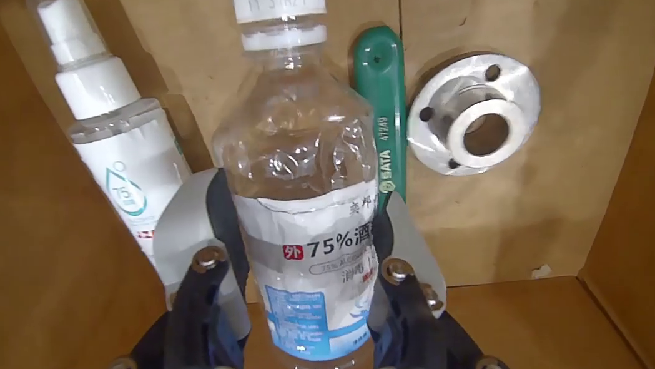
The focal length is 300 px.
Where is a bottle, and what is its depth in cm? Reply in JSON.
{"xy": [123, 137], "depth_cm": 11.8}
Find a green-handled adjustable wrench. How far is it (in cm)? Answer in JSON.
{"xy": [378, 59], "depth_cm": 12.2}
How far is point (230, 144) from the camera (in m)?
0.093
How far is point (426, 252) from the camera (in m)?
0.094
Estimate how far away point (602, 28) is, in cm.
11.3
